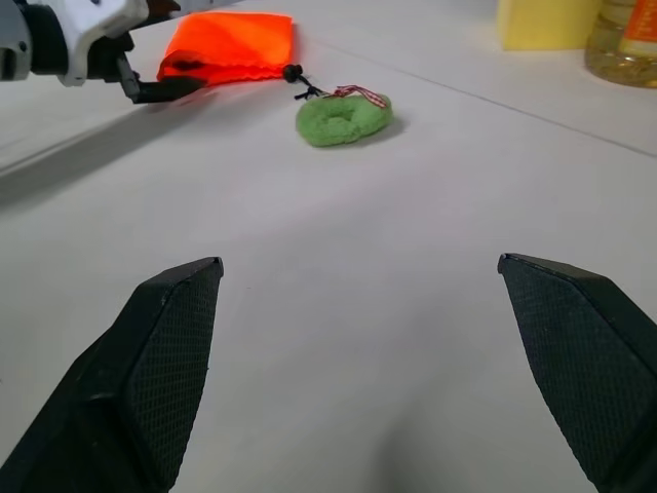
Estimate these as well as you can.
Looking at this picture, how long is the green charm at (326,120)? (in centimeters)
7.3cm
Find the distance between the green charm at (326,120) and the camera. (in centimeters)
30.5cm
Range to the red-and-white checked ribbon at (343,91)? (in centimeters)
32.2cm
